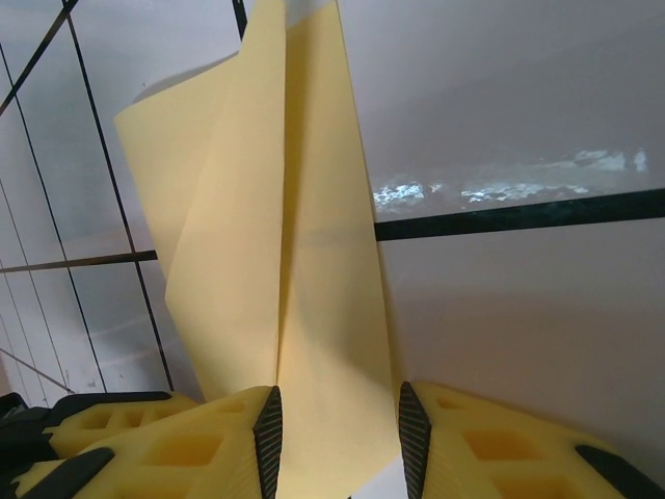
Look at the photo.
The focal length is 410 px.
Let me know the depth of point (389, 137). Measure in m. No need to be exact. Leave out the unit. 0.08
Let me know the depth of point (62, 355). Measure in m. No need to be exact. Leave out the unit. 0.31
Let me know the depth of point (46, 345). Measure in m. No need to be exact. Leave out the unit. 0.34
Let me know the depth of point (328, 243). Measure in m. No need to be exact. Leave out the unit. 0.10
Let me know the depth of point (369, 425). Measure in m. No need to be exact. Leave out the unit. 0.10
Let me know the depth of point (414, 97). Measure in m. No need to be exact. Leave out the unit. 0.08
